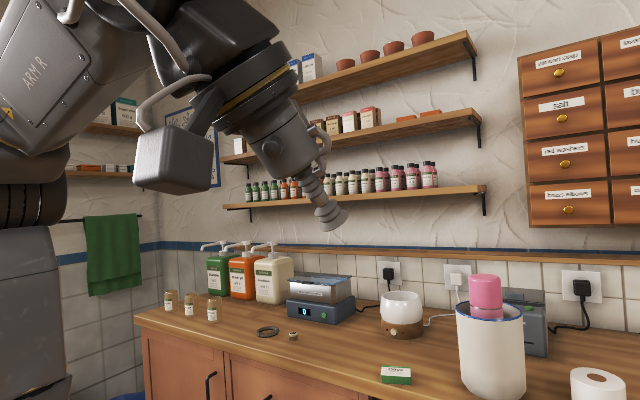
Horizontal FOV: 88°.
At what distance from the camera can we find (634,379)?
63.6 centimetres

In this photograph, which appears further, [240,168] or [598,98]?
[240,168]

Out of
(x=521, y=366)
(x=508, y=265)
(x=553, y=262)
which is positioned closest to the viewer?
(x=521, y=366)

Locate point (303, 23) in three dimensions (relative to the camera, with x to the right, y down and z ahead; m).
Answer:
(-0.073, -0.780, 1.463)

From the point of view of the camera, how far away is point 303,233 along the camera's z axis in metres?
1.503

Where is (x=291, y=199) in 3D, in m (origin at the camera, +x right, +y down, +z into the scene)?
(-0.113, -0.002, 1.317)

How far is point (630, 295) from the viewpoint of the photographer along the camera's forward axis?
2.724 ft

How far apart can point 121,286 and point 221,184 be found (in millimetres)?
841

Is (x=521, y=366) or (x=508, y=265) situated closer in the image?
(x=521, y=366)

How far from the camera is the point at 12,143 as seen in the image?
0.290 meters

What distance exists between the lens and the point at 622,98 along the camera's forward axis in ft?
2.450

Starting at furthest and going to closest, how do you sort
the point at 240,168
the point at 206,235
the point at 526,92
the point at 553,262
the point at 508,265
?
the point at 206,235 > the point at 240,168 > the point at 508,265 > the point at 553,262 > the point at 526,92

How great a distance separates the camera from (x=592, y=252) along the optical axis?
3.042ft

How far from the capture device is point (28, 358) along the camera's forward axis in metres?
0.359

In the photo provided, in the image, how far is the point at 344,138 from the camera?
1.171 meters

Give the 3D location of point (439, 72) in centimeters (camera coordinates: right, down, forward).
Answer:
(41.3, -44.1, 114.4)

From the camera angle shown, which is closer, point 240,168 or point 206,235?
point 240,168

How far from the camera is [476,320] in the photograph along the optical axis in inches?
23.76

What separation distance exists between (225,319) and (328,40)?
1.169 metres

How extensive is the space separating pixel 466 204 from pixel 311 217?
646mm

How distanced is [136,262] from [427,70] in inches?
72.68

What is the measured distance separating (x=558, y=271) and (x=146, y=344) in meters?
1.387

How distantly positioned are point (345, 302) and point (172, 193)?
3.207ft
